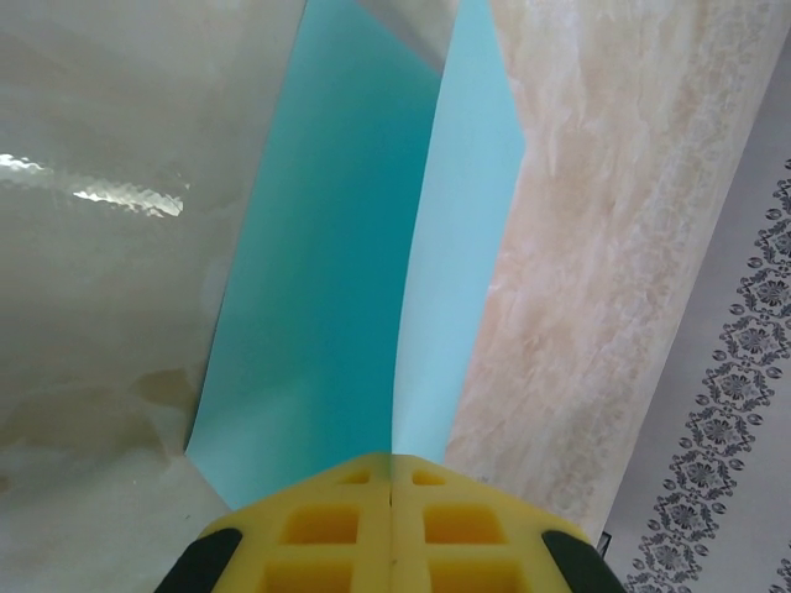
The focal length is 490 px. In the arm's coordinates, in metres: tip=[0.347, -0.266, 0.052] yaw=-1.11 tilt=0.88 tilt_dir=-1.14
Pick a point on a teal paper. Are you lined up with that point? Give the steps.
Teal paper: at (298, 394)
Spot straight below the gripper: (284, 407)
Gap right in the image ≈ 0.005 m
Gap up in the image ≈ 0.001 m
Image right, in the arm's axes = (cos(yaw), sin(yaw)) = (cos(-1.11), sin(-1.11)) = (0.445, -0.896)
Image up, in the arm's axes = (-sin(yaw), cos(yaw)) = (0.896, 0.445)
Move = gap right * image right + gap up * image up = 0.005 * (0.445, -0.896) + 0.001 * (0.896, 0.445) = (0.003, -0.004) m
Goal = tip + move = (0.347, -0.266) + (0.003, -0.004) = (0.350, -0.270) m
Distance to move = sqrt(0.003^2 + (-0.004)^2) = 0.005 m
Lined up (within 0.02 m)? 0.005 < 0.02, so yes
